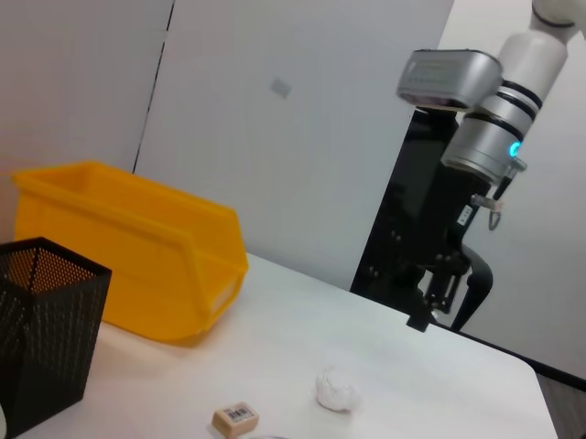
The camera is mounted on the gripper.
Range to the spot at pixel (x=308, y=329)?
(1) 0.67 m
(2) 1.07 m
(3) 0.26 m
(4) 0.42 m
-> (1)
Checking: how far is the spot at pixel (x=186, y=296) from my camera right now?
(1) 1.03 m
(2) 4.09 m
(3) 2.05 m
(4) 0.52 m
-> (4)
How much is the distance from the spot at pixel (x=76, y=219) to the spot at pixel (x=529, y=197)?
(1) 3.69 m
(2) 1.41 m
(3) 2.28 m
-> (3)
